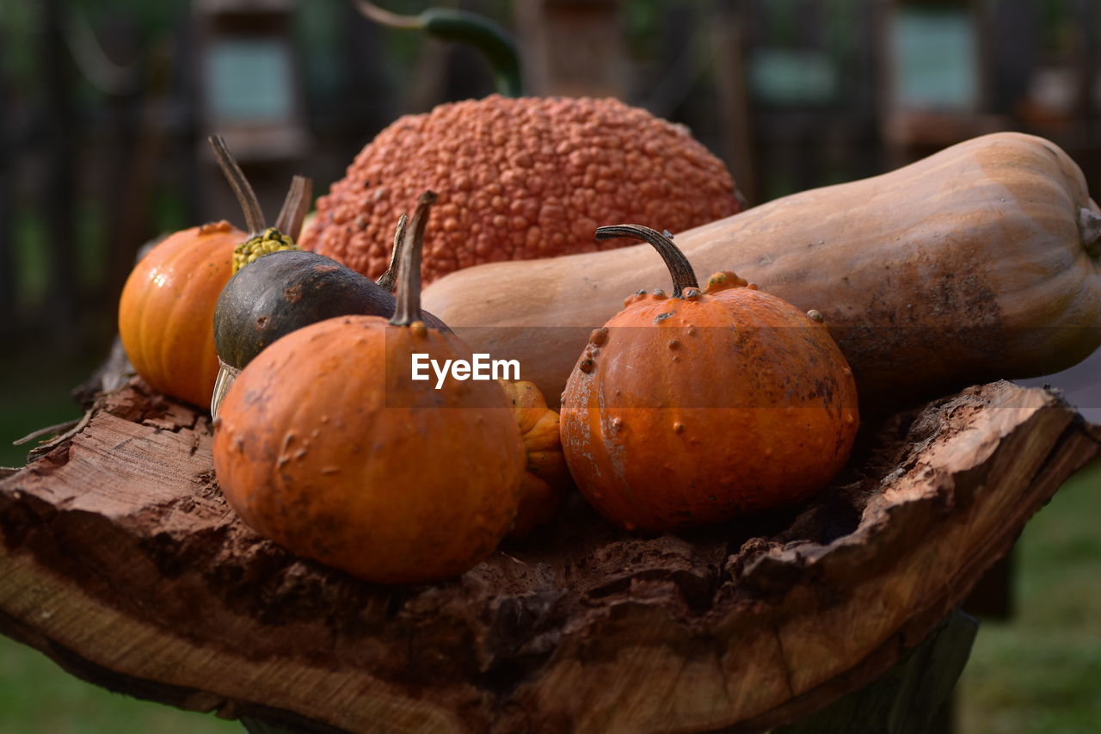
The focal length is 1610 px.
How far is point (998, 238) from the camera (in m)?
0.67
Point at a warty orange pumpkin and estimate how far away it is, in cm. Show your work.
Position in the image: (519, 181)
Edge pixels: (317, 204), (720, 161)
Span in the image = √((720 − 317)² + (204 − 161)²) = 405 px
Physical span ≈ 19.8 cm
Depth = focal length × physical span / span in the image = 1610 × 19.8 / 405 = 78.7 cm
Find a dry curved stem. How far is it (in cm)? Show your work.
Position in the image: (412, 265)
Edge pixels: (402, 325), (424, 192)
Span in the image = √((424 − 402)² + (325 − 192)²) = 135 px
Physical span ≈ 4.7 cm
Depth = focal length × physical span / span in the image = 1610 × 4.7 / 135 = 56.1 cm
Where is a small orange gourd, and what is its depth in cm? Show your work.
Position in the image: (372, 447)
Edge pixels: (243, 370), (511, 526)
Span in the image = √((511 − 243)² + (526 − 370)²) = 310 px
Physical span ≈ 10.2 cm
Depth = focal length × physical span / span in the image = 1610 × 10.2 / 310 = 53.0 cm
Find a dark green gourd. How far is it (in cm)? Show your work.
Position in the image: (286, 280)
Edge pixels: (215, 340), (404, 216)
Span in the image = √((404 − 215)² + (340 − 216)²) = 226 px
Physical span ≈ 8.6 cm
Depth = focal length × physical span / span in the image = 1610 × 8.6 / 226 = 61.3 cm
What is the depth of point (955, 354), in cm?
67.6
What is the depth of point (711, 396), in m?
0.59
